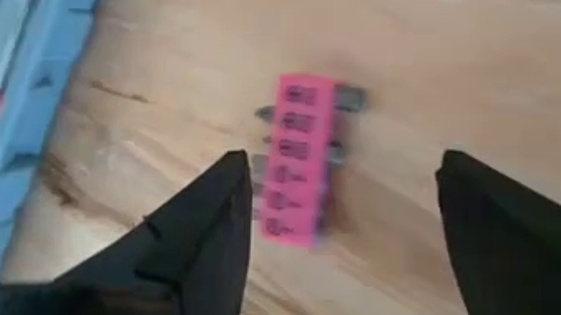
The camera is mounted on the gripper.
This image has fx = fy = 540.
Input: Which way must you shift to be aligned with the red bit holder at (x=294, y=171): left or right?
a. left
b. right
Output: a. left
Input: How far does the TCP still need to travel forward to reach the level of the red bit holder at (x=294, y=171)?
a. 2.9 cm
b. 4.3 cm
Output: b. 4.3 cm
